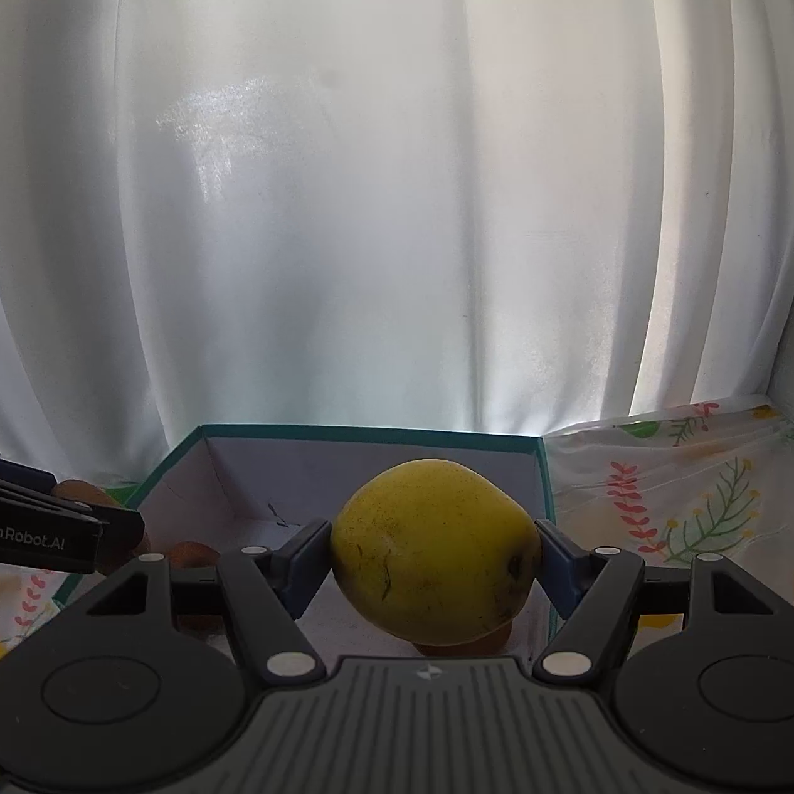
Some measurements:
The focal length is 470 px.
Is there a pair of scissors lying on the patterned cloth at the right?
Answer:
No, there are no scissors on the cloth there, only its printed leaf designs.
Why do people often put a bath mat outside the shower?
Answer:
It soaks up water and helps stop people slipping when they step out.
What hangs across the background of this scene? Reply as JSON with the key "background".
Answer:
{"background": "a pale, light-coloured curtain or cloth with folds"}
To grasp the yellow apple at column 432, row 559, what opening width is needed? Answer in a sentence.
Answer:
Measured across, the yellow apple at column 432, row 559 comes to 5.3 cm.
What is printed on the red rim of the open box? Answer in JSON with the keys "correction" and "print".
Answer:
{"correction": "The rim of the box is green-teal, not red.", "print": "no print can be seen on it"}
